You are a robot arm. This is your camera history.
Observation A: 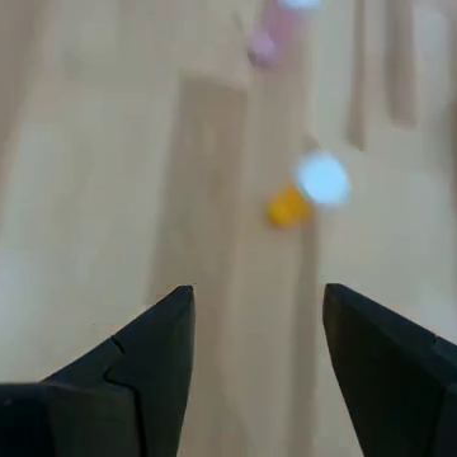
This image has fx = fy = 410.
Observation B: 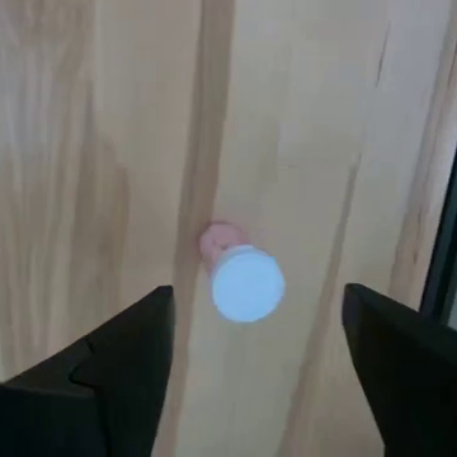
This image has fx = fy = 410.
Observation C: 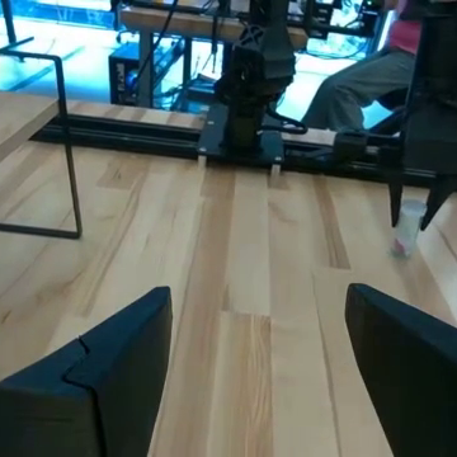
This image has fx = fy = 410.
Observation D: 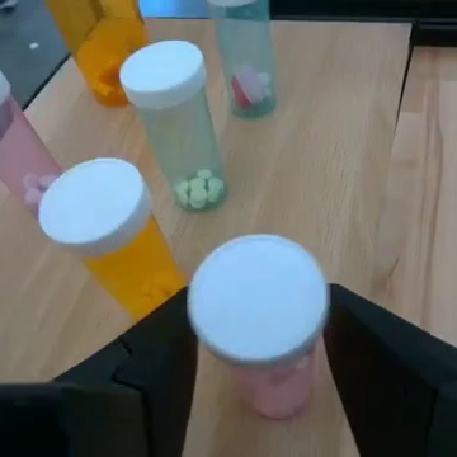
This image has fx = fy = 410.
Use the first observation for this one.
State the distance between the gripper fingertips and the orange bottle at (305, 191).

11.9 cm.

